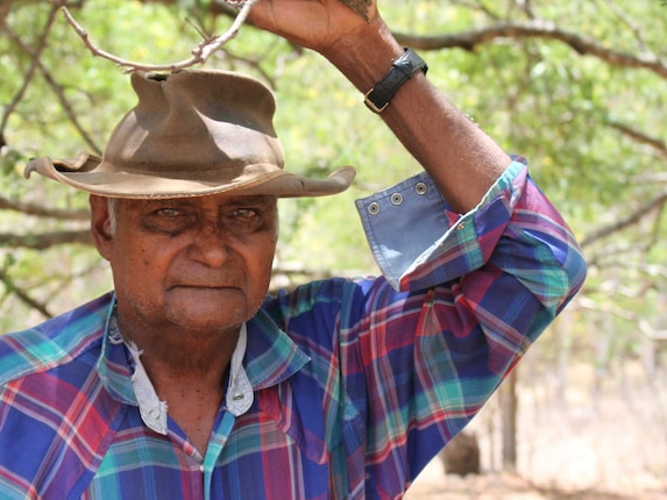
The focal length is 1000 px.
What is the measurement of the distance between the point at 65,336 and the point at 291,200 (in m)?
3.44

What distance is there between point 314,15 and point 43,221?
6338mm

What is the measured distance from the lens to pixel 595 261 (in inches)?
244

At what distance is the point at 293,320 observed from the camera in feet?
7.75

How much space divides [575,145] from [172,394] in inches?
158

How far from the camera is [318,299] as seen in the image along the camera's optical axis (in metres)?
2.36

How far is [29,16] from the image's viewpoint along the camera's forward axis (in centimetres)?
581

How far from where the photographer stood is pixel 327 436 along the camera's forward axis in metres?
2.19

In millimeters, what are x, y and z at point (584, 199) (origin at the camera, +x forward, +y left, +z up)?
(5939, -1465, 296)

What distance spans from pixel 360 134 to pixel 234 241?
500 cm

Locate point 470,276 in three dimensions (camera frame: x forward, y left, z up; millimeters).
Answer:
(2097, -284, -54)

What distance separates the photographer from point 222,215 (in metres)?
2.11

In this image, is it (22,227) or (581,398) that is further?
(581,398)

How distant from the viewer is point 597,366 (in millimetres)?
15131

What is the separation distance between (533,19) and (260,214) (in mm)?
3158

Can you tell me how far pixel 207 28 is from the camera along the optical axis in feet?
15.8

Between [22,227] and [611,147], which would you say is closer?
[611,147]

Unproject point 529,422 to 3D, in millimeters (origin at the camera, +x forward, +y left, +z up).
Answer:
(14875, -2856, -2532)

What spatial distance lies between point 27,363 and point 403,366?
82cm

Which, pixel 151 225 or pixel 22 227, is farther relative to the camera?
pixel 22 227

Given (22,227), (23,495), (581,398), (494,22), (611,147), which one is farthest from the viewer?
(581,398)

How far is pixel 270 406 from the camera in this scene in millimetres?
2202

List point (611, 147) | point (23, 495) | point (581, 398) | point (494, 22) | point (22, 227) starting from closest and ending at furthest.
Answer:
point (23, 495), point (494, 22), point (611, 147), point (22, 227), point (581, 398)
